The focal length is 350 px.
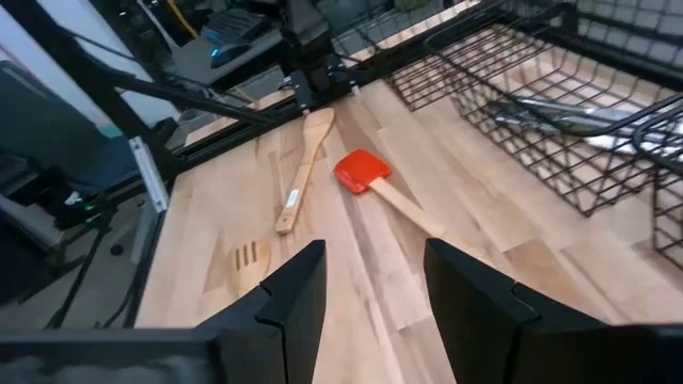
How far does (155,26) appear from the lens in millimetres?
3246

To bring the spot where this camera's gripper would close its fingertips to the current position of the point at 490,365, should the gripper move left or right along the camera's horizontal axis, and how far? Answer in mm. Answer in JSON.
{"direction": "right", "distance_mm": 18}

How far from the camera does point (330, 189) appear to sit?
1.659 ft

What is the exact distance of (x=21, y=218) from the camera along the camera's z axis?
7.770 ft

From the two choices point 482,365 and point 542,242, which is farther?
point 542,242

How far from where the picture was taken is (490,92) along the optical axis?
0.528 m

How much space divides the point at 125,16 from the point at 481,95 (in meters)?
3.899

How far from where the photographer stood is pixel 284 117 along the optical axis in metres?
0.705

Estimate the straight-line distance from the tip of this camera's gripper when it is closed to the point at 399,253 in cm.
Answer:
28.1

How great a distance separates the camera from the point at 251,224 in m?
0.514

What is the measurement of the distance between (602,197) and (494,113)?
19.4cm

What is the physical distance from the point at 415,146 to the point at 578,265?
262mm

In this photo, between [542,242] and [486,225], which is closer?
[542,242]

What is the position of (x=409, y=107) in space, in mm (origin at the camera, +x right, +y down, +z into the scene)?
(104, -144, 584)

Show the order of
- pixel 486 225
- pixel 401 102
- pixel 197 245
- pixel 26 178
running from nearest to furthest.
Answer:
pixel 486 225 → pixel 197 245 → pixel 401 102 → pixel 26 178

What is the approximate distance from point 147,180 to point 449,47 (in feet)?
2.114

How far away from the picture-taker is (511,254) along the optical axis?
332mm

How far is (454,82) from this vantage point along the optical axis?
1.902ft

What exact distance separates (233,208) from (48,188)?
45.5cm

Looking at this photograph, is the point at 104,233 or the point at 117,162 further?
the point at 104,233

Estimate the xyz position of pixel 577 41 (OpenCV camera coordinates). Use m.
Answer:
(0.345, -0.228, 0.513)

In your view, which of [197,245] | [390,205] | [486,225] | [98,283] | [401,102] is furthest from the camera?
[98,283]

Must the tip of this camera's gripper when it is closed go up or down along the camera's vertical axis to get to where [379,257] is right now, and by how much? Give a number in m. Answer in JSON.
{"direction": "down", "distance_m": 0.055}

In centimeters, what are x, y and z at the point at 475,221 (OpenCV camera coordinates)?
(13.8, 3.2, 37.5)

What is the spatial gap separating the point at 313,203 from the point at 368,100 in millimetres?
258

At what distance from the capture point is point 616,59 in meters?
0.453

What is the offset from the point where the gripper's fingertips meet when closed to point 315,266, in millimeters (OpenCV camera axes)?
(-18, -1, -25)
